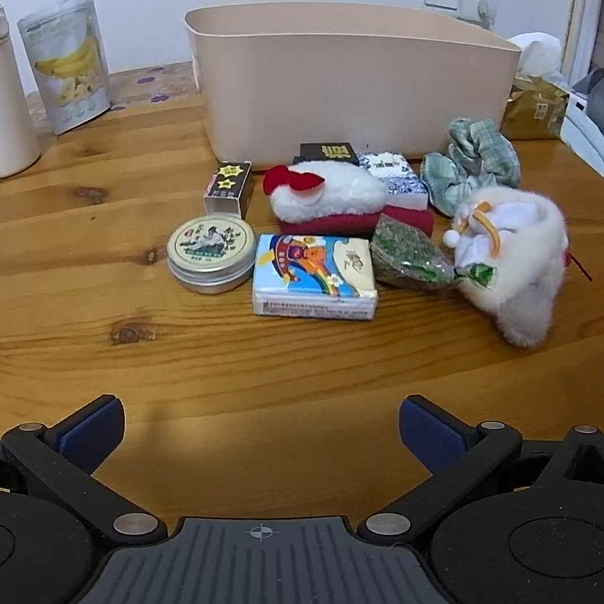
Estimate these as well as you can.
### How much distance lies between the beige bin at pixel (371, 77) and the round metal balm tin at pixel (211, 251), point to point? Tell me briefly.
Around 6.9 inches.

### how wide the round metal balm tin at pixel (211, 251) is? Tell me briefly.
Around 2.0 inches across.

